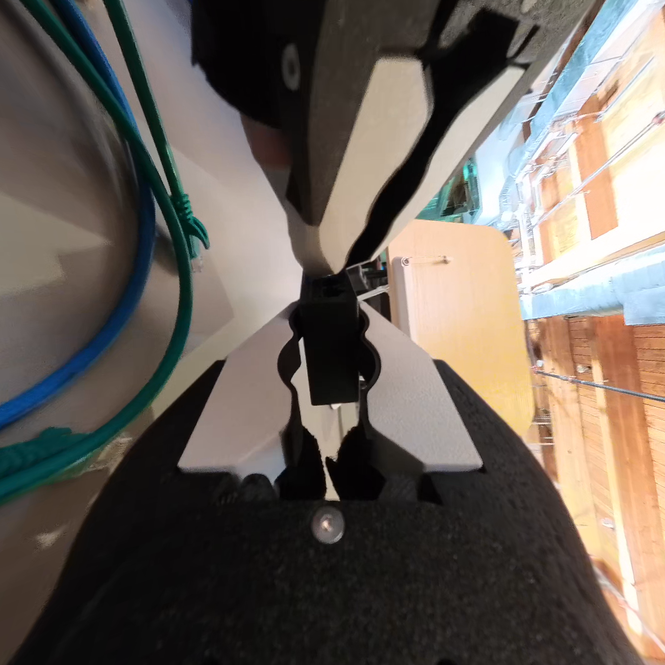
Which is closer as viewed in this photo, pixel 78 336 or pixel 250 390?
pixel 250 390

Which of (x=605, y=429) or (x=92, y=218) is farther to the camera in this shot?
(x=605, y=429)

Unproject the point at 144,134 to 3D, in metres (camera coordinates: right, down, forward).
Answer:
(-0.095, -0.100, 0.141)

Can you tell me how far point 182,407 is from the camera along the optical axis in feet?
0.252

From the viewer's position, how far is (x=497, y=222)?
15.719 ft

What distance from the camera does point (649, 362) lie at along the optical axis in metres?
3.133

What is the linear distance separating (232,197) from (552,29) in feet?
0.654

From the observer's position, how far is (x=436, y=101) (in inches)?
3.09

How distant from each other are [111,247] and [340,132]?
0.370 ft

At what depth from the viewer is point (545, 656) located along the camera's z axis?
3.7cm

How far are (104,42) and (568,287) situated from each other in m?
3.939

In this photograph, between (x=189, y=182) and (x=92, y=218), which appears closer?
(x=92, y=218)

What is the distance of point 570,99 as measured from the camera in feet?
10.154

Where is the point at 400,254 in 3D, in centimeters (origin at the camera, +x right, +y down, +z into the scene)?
(10.1, -11.5, 41.0)

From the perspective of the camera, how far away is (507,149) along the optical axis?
15.610ft

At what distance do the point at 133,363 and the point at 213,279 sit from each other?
79mm

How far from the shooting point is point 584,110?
11.398 feet

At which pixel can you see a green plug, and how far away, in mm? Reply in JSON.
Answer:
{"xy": [192, 230], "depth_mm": 146}
